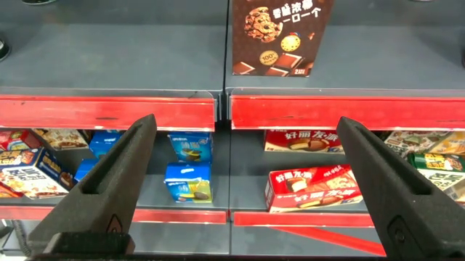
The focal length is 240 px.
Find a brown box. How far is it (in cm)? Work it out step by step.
Position in the image: (278, 25)
Endpoints: (232, 38), (321, 38)
Apparent size = 321 - 232 = 89 px
Real size ~ 9.0 cm
Distance = focal length * real size / apparent size = 240 * 9.0 / 89 = 24.3 cm
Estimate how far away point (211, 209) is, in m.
0.579
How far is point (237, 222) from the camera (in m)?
0.591
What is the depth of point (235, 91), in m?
0.274
